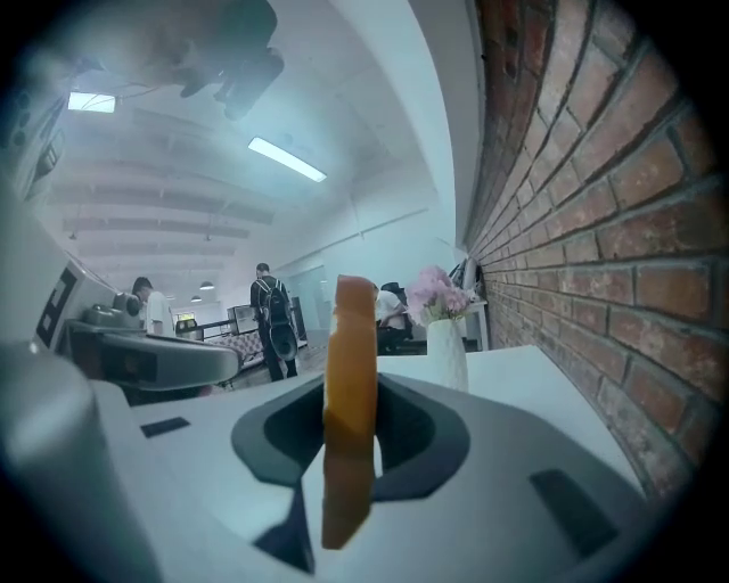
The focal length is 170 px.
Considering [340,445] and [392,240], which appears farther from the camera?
[392,240]

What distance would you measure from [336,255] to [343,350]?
11.125 feet

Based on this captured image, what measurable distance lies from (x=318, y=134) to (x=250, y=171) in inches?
48.47

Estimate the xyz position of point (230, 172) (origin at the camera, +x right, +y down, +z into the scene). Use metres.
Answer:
(-1.990, -1.807, 1.967)

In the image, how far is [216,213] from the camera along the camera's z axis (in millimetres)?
2767

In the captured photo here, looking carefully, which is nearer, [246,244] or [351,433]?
[351,433]

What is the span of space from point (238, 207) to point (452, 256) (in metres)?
4.17

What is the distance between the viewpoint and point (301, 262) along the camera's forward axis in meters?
3.88

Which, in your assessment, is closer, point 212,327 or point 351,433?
point 351,433

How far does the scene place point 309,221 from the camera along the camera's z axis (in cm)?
359.3

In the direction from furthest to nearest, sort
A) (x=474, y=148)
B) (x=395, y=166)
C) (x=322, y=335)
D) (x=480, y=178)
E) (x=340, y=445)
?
1. (x=322, y=335)
2. (x=395, y=166)
3. (x=480, y=178)
4. (x=474, y=148)
5. (x=340, y=445)

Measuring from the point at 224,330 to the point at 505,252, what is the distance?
12.201ft

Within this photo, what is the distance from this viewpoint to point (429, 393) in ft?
0.23

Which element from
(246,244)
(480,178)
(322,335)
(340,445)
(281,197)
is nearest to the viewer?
(340,445)

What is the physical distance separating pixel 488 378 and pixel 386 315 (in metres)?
1.77

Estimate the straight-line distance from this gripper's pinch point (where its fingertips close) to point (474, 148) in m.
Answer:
0.75

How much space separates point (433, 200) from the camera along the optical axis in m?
2.46

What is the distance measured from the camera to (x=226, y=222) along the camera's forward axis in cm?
319.4

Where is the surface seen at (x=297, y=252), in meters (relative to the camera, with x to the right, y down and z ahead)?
(-1.443, -0.872, 3.817)

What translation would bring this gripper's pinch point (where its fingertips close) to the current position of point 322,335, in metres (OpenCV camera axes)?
(-0.822, 0.966, 3.614)

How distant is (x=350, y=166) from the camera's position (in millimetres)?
2631

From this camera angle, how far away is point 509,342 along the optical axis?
74.0cm

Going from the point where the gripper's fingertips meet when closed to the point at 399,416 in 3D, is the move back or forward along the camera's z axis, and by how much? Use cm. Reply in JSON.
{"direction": "back", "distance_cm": 3.8}

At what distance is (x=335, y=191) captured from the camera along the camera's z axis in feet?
10.63

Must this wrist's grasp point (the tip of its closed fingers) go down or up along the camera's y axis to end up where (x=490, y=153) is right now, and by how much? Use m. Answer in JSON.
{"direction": "up", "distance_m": 0.540}

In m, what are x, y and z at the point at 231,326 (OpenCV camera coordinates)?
(-2.147, 0.612, 2.464)

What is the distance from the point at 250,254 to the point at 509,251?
5.58 meters
